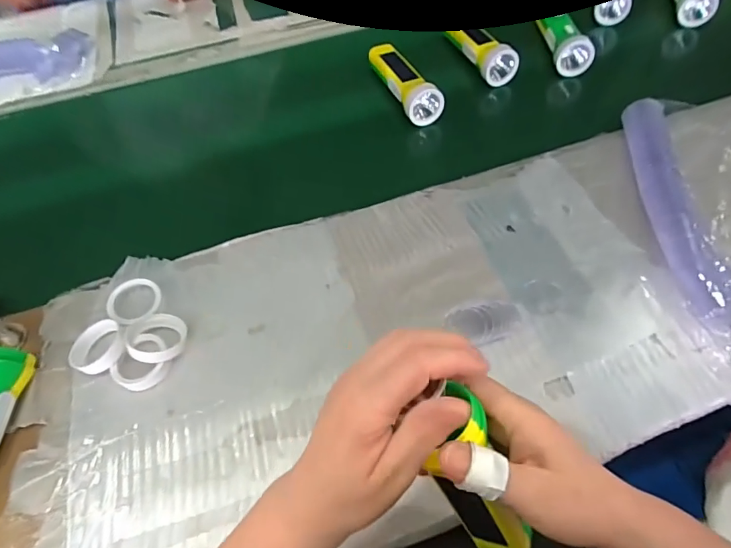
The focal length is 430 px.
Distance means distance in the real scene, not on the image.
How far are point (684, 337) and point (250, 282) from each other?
1.447 ft

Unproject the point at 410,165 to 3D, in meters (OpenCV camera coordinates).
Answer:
(0.070, -0.166, 0.654)

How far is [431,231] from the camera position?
0.490 metres

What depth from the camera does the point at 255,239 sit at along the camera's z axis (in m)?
0.503

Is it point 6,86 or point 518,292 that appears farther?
point 6,86

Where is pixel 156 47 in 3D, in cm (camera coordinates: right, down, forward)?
(-36.9, -40.0, 77.8)

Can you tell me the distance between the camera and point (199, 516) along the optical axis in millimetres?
354

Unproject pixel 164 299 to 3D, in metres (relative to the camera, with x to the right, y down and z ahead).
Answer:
(-0.215, 0.028, 0.471)

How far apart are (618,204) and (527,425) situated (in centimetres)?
35.7

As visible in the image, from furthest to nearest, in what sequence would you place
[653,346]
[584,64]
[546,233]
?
[584,64], [546,233], [653,346]

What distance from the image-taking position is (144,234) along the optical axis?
87.1 cm

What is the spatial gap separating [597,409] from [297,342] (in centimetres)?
28.7

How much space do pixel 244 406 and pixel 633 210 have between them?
18.48 inches

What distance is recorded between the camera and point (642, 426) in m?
0.368

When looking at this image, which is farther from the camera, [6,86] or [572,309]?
[6,86]

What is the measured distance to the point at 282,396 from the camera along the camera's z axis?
40.7 centimetres

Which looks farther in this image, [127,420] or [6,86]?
[6,86]

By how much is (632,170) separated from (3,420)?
702 mm

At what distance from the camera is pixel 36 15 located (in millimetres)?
847

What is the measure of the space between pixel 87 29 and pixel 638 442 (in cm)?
104.0

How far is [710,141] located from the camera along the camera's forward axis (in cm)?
46.9

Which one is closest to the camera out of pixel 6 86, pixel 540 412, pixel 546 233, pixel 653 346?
pixel 540 412

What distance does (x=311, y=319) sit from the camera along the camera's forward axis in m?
0.446
